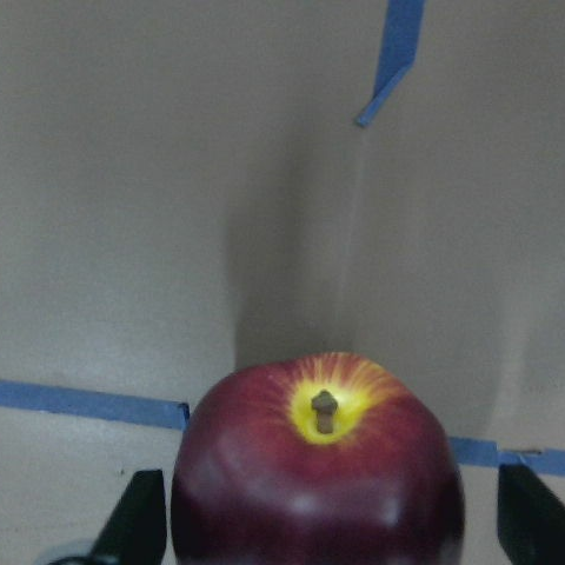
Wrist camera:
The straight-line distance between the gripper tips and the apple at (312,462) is 45 millimetres.
